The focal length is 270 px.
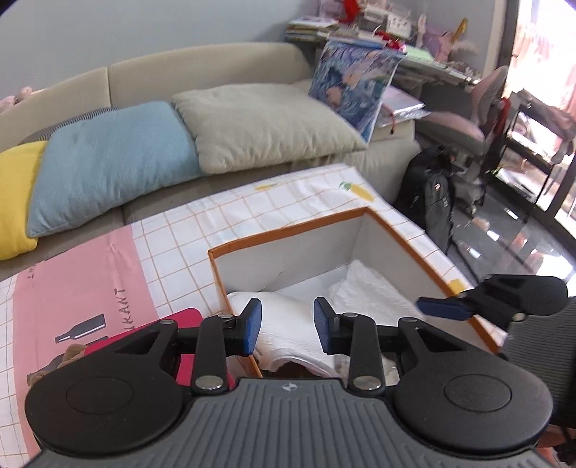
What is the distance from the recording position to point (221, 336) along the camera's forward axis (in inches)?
3.34

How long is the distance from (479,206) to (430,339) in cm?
167.1

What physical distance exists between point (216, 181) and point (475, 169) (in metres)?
1.49

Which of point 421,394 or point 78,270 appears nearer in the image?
point 421,394

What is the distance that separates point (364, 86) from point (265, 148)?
439mm

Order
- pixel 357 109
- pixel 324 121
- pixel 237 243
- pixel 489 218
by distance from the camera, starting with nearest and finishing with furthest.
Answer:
pixel 237 243 < pixel 324 121 < pixel 357 109 < pixel 489 218

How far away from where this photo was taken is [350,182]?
0.62m

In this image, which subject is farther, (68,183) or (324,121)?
(324,121)

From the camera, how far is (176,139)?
0.53 m

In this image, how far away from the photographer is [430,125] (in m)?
1.23

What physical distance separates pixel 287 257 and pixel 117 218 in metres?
0.41

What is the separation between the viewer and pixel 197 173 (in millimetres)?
545

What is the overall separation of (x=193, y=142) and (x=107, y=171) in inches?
8.04

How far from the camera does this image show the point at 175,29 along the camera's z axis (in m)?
0.90

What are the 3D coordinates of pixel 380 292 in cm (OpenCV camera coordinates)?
(11.8, 6.6, 32.9)

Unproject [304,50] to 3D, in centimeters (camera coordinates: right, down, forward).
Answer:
(8.5, -107.6, 123.8)

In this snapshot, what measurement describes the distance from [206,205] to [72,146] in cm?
39.7

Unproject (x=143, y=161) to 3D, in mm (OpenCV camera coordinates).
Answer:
(-296, -161, 472)

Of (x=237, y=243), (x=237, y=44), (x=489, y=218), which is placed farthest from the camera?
(x=489, y=218)

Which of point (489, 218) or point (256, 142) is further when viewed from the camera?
point (489, 218)

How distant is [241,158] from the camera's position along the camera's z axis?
1.783 ft

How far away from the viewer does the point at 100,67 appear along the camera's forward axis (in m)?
0.81

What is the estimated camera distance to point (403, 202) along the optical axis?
90.8cm
